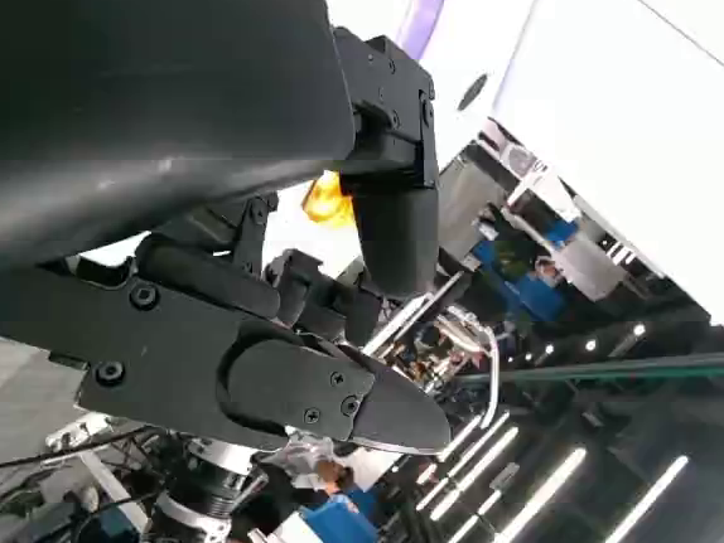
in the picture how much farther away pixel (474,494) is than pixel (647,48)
3.92 metres.

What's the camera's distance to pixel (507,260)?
5.02 metres.

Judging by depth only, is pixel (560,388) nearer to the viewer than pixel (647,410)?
No.

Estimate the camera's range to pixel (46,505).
2.75 metres.

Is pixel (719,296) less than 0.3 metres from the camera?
No.

